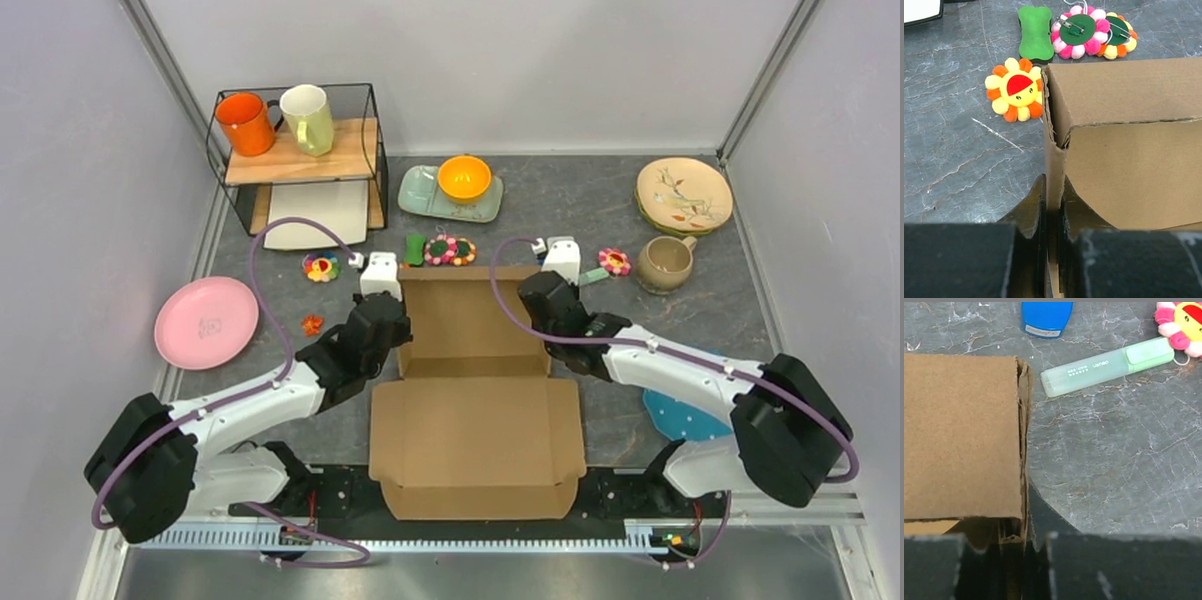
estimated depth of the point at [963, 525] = 8.3 cm
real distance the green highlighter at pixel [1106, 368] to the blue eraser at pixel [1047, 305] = 7.1 cm
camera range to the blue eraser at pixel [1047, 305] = 23.9 cm
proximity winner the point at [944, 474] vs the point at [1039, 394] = the point at [944, 474]
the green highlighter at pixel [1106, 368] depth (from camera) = 25.0 cm
